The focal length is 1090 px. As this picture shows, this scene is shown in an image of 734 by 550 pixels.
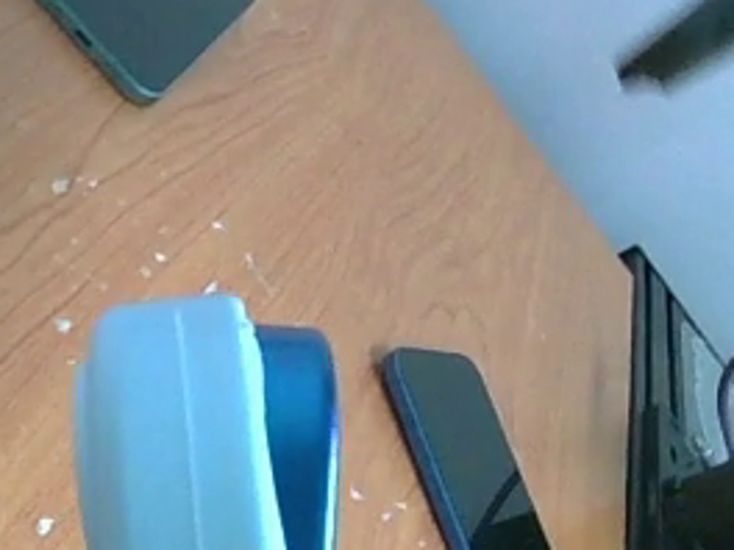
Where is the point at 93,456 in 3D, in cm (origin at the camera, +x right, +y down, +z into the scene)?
(-1.8, 1.2, 6.8)

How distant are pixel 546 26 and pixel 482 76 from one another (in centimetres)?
7.0

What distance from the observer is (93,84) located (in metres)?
0.394

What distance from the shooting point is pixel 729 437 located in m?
0.759

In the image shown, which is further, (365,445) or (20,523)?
(365,445)

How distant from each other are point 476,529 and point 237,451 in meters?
0.379

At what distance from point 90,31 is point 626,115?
1.767 feet

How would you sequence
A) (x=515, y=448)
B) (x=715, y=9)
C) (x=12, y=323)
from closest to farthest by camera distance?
(x=715, y=9), (x=12, y=323), (x=515, y=448)

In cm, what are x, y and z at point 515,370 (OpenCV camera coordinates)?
(7.4, 5.0, 57.1)

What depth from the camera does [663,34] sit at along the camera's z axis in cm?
14.7

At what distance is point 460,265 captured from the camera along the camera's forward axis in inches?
23.08

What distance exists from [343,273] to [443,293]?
89 mm

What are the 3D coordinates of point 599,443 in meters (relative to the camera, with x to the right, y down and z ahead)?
(0.125, 0.093, 0.614)

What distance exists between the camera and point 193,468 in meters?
0.067

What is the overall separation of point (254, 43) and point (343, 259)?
121 mm

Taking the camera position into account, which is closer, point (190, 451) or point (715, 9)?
point (190, 451)

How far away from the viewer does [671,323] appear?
856 millimetres

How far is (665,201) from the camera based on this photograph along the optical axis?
2.872 ft

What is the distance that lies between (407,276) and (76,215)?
21.5 centimetres

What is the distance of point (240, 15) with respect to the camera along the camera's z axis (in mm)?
530

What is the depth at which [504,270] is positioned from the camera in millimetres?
635

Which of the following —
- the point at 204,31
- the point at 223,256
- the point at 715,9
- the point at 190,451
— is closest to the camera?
the point at 190,451

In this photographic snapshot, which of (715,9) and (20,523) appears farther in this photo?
(20,523)
